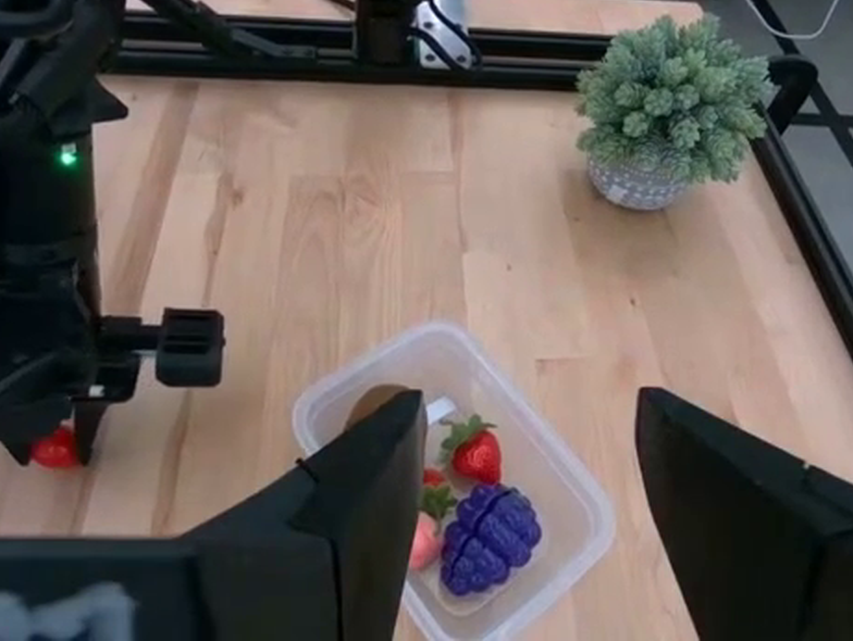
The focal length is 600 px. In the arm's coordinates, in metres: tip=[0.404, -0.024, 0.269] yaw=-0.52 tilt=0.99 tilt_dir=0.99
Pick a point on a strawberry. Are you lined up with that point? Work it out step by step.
Strawberry: pixel (470, 445)
Spot straight below the gripper: (446, 634)
Gap right in the image ≈ 0.011 m
Gap up in the image ≈ 0.099 m
Image right, in the arm's axes = (cos(yaw), sin(yaw)) = (cos(-0.52), sin(-0.52)) = (0.868, -0.497)
Image up, in the arm's axes = (-sin(yaw), cos(yaw)) = (0.497, 0.868)
Move = gap right · image right + gap up · image up = 0.011 · (0.868, -0.497) + 0.099 · (0.497, 0.868) = (0.059, 0.080) m
Goal = tip + move = (0.404, -0.024) + (0.059, 0.080) = (0.463, 0.056) m
Distance to move = √(0.059² + 0.080²) = 0.099 m
Lined up (within 0.02 m)? 0.099 ≥ 0.02, so no
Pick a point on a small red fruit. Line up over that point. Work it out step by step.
Small red fruit: pixel (50, 456)
Spot straight below the gripper: (446, 634)
Gap right in the image ≈ -0.235 m
Gap up in the image ≈ 0.084 m
Image right, in the arm's axes = (cos(yaw), sin(yaw)) = (cos(-0.52), sin(-0.52)) = (0.868, -0.497)
Image up, in the arm's axes = (-sin(yaw), cos(yaw)) = (0.497, 0.868)
Move = gap right · image right + gap up · image up = -0.235 · (0.868, -0.497) + 0.084 · (0.497, 0.868) = (-0.162, 0.190) m
Goal = tip + move = (0.404, -0.024) + (-0.162, 0.190) = (0.242, 0.166) m
Distance to move = √((-0.162)² + 0.190²) = 0.250 m
Lined up already (within 0.02 m)? 0.250 ≥ 0.02, so no
